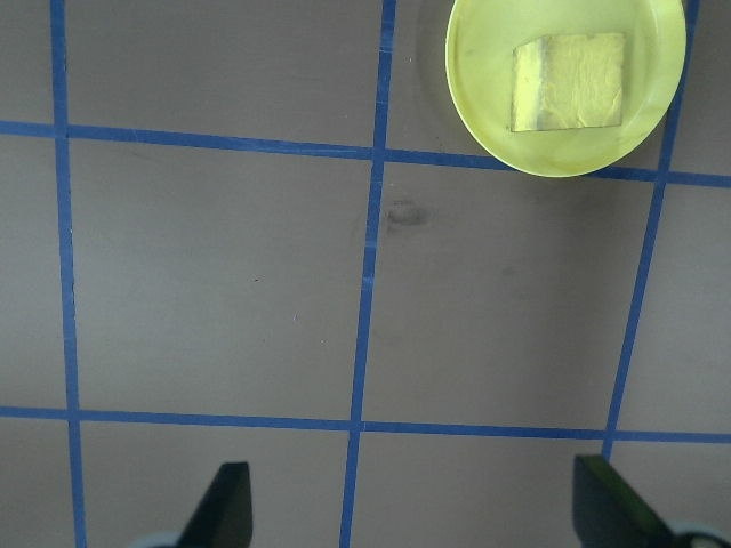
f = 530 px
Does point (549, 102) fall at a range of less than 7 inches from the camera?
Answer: No.
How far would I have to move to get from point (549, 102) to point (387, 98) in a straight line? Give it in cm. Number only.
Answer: 12.2
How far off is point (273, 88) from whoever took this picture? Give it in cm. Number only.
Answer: 40.5
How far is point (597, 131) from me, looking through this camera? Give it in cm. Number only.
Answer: 41.9
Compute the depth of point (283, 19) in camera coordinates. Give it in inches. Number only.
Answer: 15.5
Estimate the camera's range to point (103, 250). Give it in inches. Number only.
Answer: 16.7
